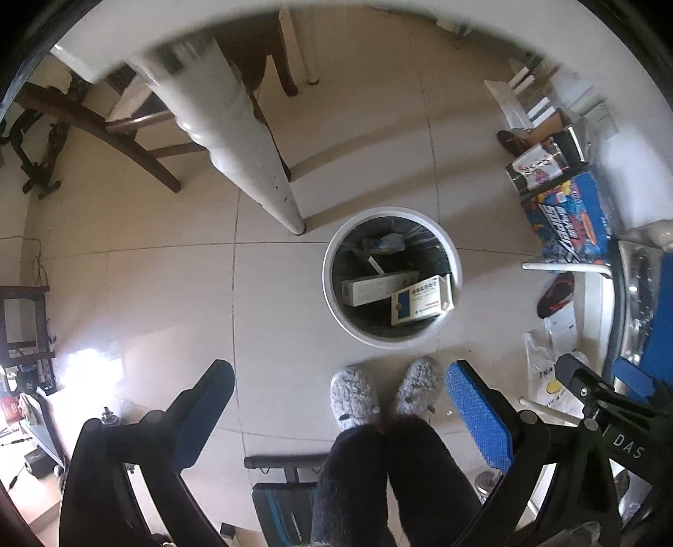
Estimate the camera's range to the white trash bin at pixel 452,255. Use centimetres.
43.4
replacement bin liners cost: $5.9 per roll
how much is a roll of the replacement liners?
$5.9 per roll
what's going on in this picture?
a fisheye view looks down at a tiled floor with a round bin holding some small boxes, a person's legs and fuzzy shoes below it, furniture at the left and assorted boxes along the right, with black gripper fingers in the foreground.
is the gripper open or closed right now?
it's open
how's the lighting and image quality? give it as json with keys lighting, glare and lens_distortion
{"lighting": "indoor, moderately lit", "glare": "bright reflection on the floor at the left", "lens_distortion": "strong fisheye"}
